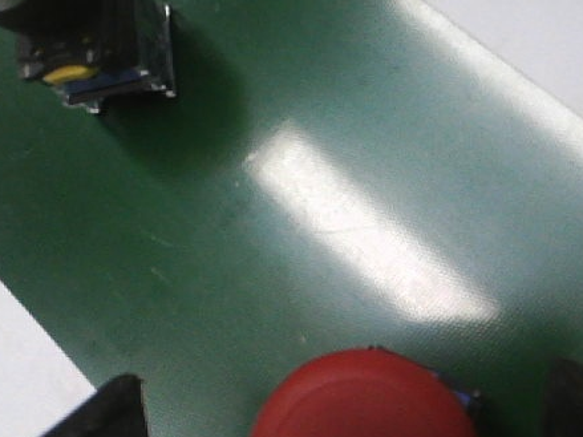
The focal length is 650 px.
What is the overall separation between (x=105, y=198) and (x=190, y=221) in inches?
1.14

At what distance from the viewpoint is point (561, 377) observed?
0.342 ft

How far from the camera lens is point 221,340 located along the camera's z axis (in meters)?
0.188

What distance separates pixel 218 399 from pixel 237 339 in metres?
0.017

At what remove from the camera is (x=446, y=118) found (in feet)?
0.601

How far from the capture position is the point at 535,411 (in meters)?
0.162

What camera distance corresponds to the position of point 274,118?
197mm

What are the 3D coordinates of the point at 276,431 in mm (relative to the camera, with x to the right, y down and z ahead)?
(-3, 38, 116)

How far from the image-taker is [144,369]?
0.192m

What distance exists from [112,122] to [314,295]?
3.35 inches

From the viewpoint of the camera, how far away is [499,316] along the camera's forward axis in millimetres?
169

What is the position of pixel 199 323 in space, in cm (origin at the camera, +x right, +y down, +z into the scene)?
(-2.6, 3.0, 19.0)

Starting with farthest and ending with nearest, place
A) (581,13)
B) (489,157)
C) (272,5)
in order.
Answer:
(581,13) > (272,5) > (489,157)

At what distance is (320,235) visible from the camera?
18.6 cm

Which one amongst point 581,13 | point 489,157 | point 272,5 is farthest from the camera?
point 581,13

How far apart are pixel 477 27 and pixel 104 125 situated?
0.148 metres

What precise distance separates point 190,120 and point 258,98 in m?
0.022

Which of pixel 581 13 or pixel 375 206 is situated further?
pixel 581 13

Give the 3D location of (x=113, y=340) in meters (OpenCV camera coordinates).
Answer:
(-0.052, 0.036, 0.196)

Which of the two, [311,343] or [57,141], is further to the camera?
[57,141]

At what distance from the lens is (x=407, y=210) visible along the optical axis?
0.181m

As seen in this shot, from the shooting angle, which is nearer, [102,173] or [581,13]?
[102,173]

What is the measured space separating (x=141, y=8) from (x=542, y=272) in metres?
0.131
